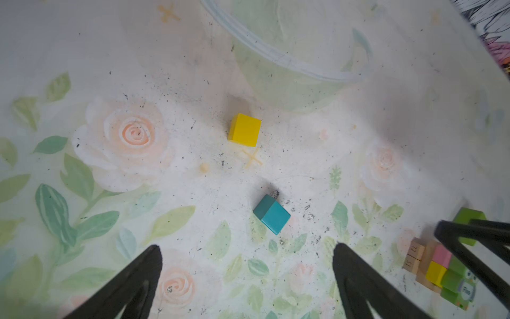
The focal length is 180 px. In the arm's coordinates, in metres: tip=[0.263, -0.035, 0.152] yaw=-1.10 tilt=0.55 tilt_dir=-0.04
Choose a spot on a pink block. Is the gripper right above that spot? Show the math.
Pink block: pixel (441, 257)
Going straight down, the gripper lands at: (214, 197)
Offset right in the picture ≈ 0.373 m
Offset up in the picture ≈ -0.110 m
Picture right, in the arm's axes = (cos(yaw), sin(yaw)) = (cos(-1.10), sin(-1.10)) = (0.454, -0.891)
Picture up, in the arm's axes = (-sin(yaw), cos(yaw)) = (0.891, 0.454)
Move = offset right × picture right + offset up × picture up = 0.373 × (0.454, -0.891) + (-0.110) × (0.891, 0.454) = (0.071, -0.382) m
Goal = tip + move = (0.263, -0.035) + (0.071, -0.382) = (0.334, -0.417) m
Distance to move = √(0.071² + (-0.382)²) = 0.389 m
Lined up (within 0.02 m)? 0.389 ≥ 0.02, so no
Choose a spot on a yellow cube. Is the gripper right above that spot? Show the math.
Yellow cube: pixel (245, 126)
Going straight down, the gripper lands at: (214, 197)
Offset right in the picture ≈ 0.031 m
Offset up in the picture ≈ 0.080 m
Picture right, in the arm's axes = (cos(yaw), sin(yaw)) = (cos(-1.10), sin(-1.10)) = (0.454, -0.891)
Picture up, in the arm's axes = (-sin(yaw), cos(yaw)) = (0.891, 0.454)
Move = offset right × picture right + offset up × picture up = 0.031 × (0.454, -0.891) + 0.080 × (0.891, 0.454) = (0.085, 0.009) m
Goal = tip + move = (0.263, -0.035) + (0.085, 0.009) = (0.348, -0.026) m
Distance to move = √(0.085² + 0.009²) = 0.085 m
Lined up (within 0.02 m)? 0.085 ≥ 0.02, so no
